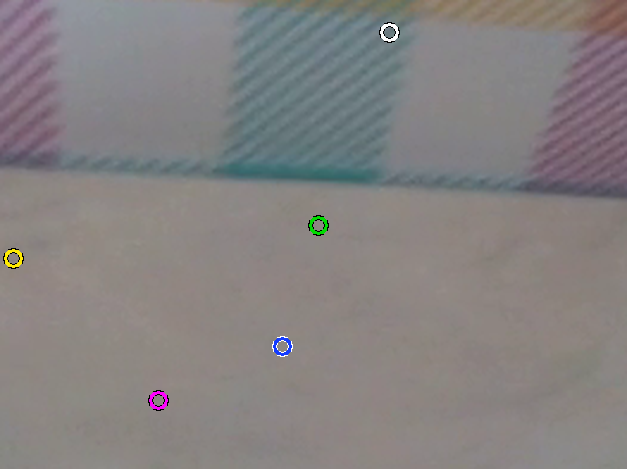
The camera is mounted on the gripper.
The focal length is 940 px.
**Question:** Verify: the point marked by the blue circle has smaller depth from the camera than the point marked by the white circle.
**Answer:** Yes.

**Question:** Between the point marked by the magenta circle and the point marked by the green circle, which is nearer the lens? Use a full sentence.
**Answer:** Comparing how far the point marked by the green circle and the point marked by the magenta circle are from the camera, the nearer is the point marked by the magenta circle.

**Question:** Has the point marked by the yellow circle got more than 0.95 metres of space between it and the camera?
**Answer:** No.

